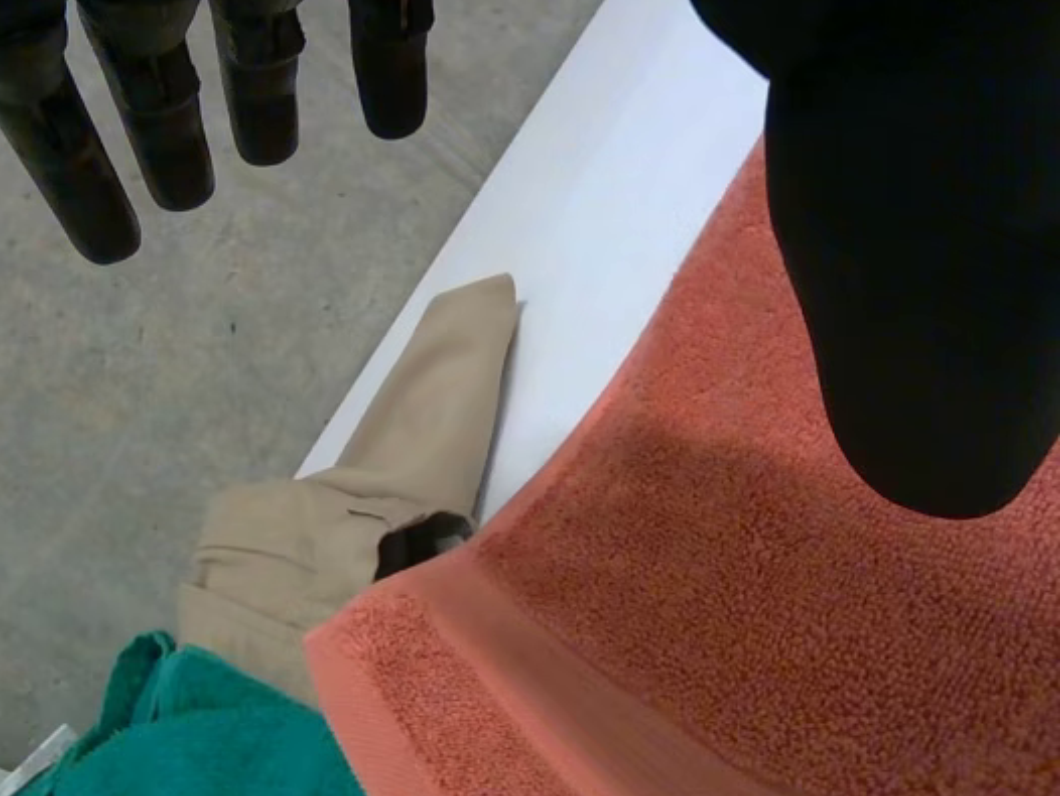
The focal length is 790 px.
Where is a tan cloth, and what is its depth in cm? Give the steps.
Location: (291, 549)
Edge pixels: (215, 650), (511, 339)
Size in pixels = √((511 - 215)² + (650 - 339)²) = 429 px
True size ≈ 19.5 cm
Depth = focal length × true size / size in pixels = 790 × 19.5 / 429 = 35.9 cm
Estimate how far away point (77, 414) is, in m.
0.556
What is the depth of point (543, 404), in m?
0.344
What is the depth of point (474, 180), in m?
0.634
